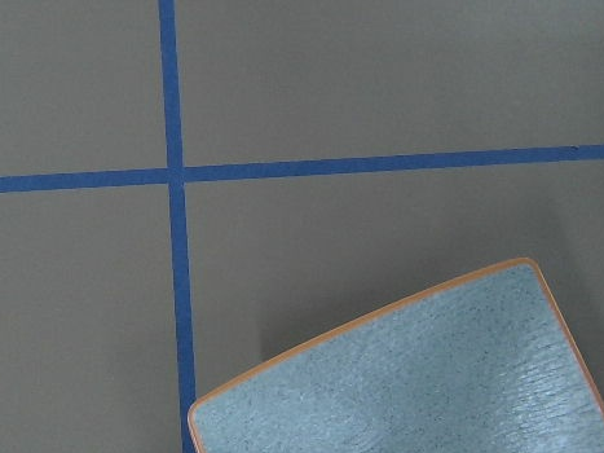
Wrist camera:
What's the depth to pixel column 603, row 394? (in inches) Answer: approximately 15.4 inches
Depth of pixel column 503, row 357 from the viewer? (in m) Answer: approximately 0.332 meters
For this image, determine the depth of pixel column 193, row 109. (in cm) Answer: approximately 39.3 centimeters
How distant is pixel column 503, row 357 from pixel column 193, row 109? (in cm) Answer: approximately 24.3 centimeters
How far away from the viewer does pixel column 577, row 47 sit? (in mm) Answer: approximately 428 millimeters
